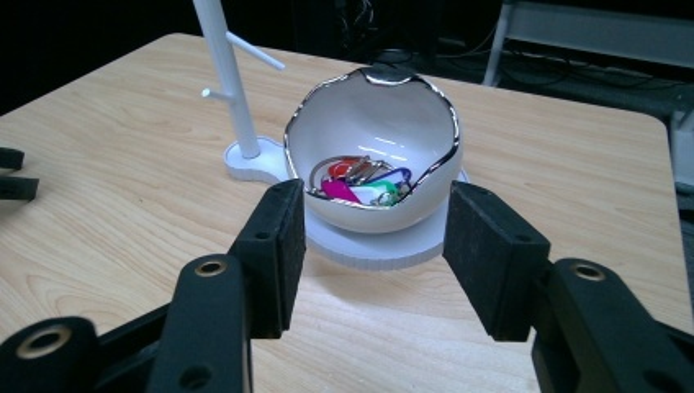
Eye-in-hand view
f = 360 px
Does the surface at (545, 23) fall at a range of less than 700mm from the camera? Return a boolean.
False
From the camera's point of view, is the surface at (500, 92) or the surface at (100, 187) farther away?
The surface at (500, 92)
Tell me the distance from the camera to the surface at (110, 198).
About 366mm
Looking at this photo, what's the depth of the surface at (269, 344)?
About 247mm
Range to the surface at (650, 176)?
About 334mm
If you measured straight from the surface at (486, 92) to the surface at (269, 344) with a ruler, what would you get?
About 393mm
